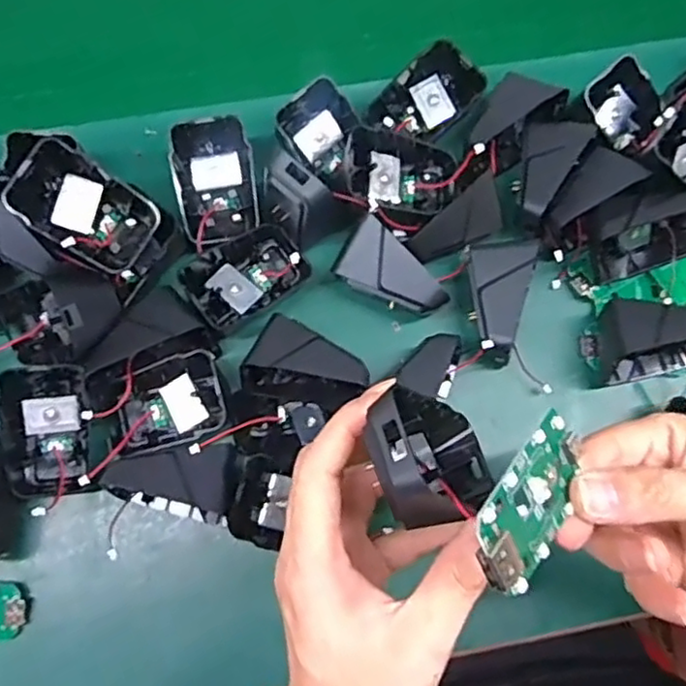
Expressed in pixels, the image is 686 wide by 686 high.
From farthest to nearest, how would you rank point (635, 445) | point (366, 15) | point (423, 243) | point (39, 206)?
point (366, 15)
point (423, 243)
point (39, 206)
point (635, 445)

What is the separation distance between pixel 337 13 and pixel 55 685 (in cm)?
77.5

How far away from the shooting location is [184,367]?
368 millimetres

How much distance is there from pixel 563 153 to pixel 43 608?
38.5 centimetres

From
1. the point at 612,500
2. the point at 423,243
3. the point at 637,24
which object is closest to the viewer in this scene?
the point at 612,500

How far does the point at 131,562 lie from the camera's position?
14.43 inches

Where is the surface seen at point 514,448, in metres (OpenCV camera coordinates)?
(0.100, 0.061, 0.392)

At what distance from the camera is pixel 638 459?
24.9 cm

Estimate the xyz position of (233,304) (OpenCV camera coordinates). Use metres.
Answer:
(-0.061, -0.022, 0.378)

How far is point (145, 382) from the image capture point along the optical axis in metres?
0.369

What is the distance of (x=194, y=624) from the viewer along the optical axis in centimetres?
35.8

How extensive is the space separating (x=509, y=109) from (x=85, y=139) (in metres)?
0.260

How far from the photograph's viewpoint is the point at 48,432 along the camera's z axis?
364 mm

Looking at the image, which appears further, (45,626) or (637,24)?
(637,24)

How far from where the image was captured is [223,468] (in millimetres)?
347

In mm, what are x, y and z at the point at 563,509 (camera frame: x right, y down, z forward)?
(72, 54, 219)

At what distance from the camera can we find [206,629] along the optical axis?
1.165ft

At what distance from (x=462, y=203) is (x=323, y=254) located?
0.299 ft

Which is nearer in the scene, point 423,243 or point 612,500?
point 612,500

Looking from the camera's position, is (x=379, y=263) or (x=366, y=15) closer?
(x=379, y=263)

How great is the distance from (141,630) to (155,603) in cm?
1.5

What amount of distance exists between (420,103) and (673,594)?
1.004 feet

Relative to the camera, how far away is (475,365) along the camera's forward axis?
396 mm
